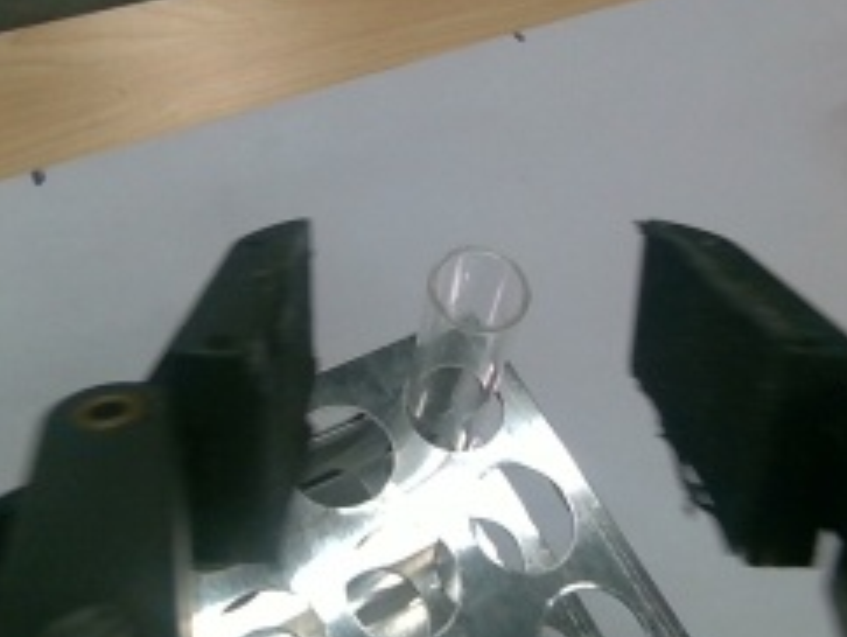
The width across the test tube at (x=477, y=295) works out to 1.4 cm.
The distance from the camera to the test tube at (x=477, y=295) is 11.0 cm.
